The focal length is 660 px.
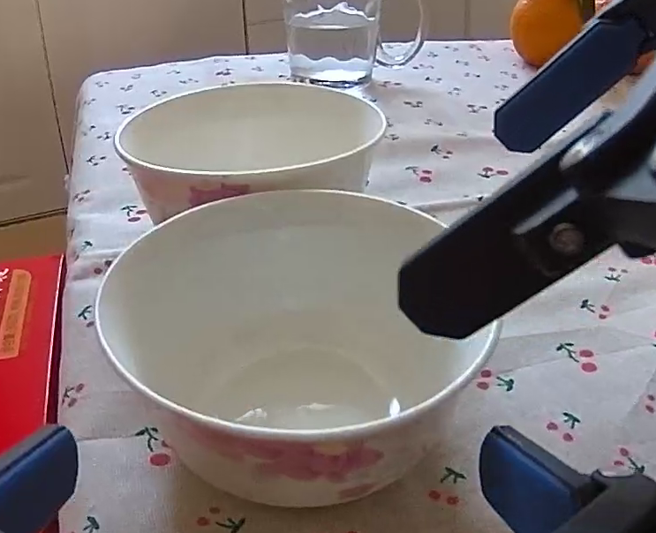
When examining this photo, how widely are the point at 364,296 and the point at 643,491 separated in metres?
0.134

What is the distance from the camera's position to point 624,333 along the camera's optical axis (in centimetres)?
23.8

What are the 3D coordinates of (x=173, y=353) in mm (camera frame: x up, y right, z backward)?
(-26, -45, -190)

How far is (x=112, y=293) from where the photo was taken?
173 mm

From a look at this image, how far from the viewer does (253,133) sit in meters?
0.305

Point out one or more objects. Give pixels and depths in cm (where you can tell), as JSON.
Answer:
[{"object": "orange", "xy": [548, 25], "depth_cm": 49.3}, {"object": "glass mug", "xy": [341, 20]}, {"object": "cherry-print tablecloth", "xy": [597, 391], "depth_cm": 21.2}]

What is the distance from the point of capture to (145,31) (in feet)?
3.587

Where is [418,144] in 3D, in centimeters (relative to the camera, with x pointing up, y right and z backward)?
(7.1, 5.3, -37.9)

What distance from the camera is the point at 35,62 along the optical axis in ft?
3.457

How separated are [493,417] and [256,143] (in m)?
0.171

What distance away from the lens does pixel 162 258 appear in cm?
19.5

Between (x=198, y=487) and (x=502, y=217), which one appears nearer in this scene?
(x=502, y=217)

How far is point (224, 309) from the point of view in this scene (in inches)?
8.13

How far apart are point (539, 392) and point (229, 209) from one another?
0.395 feet

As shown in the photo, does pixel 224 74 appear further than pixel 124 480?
Yes

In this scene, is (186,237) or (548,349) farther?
(548,349)

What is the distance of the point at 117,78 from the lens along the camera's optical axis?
1.618 ft

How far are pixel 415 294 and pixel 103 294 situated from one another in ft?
0.299
